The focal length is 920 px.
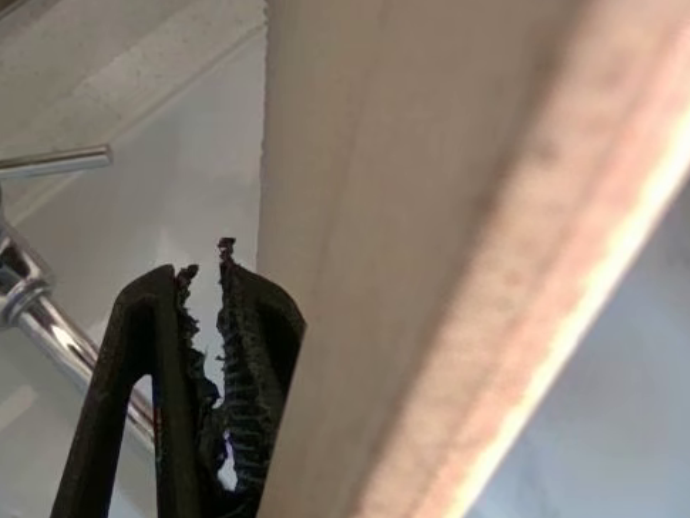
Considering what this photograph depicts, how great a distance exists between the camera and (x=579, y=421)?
2.009ft

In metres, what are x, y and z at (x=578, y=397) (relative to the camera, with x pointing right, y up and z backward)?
(0.141, -0.089, -0.619)

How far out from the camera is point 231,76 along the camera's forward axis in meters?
0.641

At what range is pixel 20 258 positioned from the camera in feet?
1.547

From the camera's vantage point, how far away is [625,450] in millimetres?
615

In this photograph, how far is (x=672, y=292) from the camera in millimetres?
671

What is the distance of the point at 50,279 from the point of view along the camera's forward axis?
1.580 feet

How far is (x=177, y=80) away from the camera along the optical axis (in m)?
0.626

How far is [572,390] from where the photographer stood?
61.7 centimetres

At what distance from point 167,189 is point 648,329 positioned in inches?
12.89

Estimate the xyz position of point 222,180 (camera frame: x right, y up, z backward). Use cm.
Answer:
(-8.3, 5.2, -60.7)

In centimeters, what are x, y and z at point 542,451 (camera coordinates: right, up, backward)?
(11.7, -12.0, -59.7)

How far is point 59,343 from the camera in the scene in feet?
1.549
